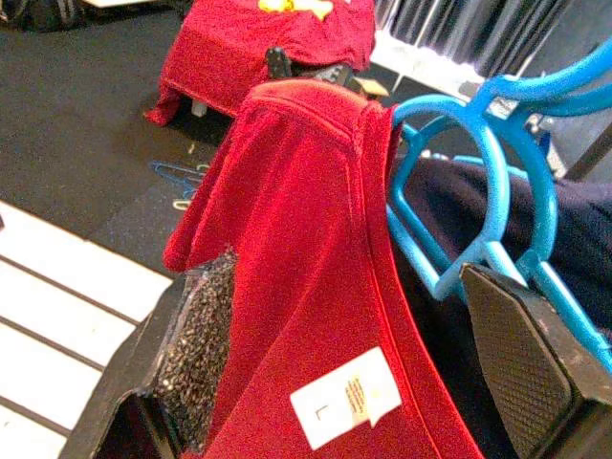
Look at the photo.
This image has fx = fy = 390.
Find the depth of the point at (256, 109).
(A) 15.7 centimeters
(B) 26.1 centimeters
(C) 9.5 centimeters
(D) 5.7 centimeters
B
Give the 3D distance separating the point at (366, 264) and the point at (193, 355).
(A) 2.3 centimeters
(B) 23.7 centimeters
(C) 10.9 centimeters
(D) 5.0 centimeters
C
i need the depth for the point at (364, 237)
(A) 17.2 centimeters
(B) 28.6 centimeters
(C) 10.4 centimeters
A
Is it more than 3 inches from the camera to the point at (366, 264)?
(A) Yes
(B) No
A
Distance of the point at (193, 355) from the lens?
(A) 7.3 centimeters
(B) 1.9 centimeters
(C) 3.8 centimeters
A
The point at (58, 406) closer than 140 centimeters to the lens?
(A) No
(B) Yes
B
